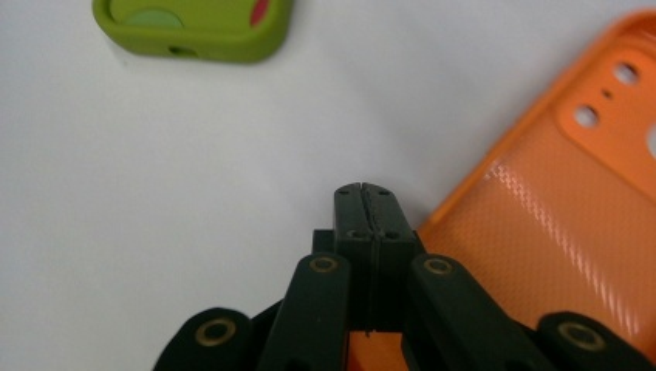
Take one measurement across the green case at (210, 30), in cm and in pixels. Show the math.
Physical span ~ 7.0 cm
Endpoints: (104, 30), (287, 30)
Apparent span = 287 - 104 = 183 px
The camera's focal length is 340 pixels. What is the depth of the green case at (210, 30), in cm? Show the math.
Distance = focal length * physical span / apparent span = 340 * 7.0 / 183 = 13.0 cm
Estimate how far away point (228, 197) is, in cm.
12.2
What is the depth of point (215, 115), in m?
0.128
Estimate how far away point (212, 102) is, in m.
0.129
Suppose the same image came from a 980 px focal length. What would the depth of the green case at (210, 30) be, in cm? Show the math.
Distance = focal length * physical span / apparent span = 980 * 7.0 / 183 = 37.5 cm
